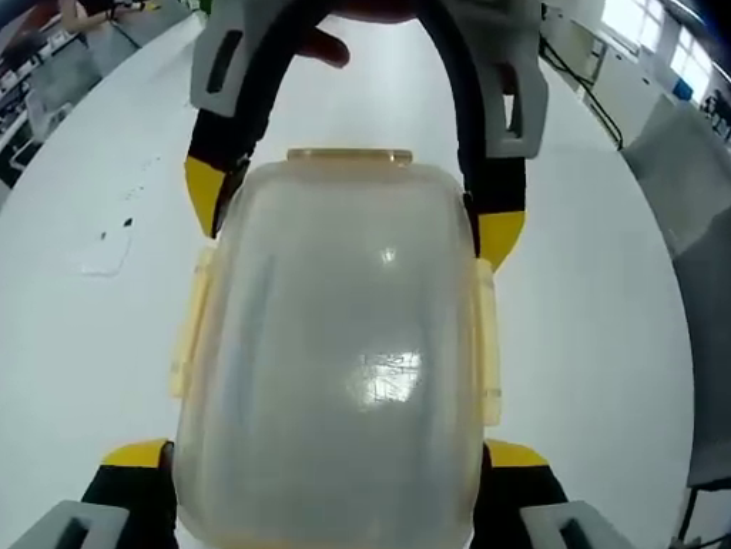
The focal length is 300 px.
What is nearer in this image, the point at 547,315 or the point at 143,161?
the point at 547,315

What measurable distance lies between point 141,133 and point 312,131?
0.891 feet

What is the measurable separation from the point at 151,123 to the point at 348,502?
0.48 m

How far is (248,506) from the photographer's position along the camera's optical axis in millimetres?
72

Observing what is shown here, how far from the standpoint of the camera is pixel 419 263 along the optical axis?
4.62 inches

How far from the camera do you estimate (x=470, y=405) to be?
0.306 feet

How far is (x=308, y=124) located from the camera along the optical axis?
26.1 centimetres

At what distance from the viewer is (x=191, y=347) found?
0.311ft

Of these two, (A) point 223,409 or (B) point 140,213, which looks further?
(B) point 140,213

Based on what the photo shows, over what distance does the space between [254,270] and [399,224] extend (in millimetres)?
62

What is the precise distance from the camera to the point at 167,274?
0.19 meters

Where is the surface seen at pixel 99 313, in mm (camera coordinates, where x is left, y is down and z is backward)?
(224, 26, -180)

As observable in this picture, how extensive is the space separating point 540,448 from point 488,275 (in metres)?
0.11

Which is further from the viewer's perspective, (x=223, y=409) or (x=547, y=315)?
(x=547, y=315)

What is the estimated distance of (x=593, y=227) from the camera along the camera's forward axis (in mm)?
204

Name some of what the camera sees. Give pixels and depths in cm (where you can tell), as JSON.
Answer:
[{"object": "clear plastic food container", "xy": [329, 371]}, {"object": "white table", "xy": [49, 355]}, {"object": "yellow latches", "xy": [483, 342], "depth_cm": 10.4}]

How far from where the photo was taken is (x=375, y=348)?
10.2 cm

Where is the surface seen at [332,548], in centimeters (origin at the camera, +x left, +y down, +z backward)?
(0.8, 8.8, -6.7)
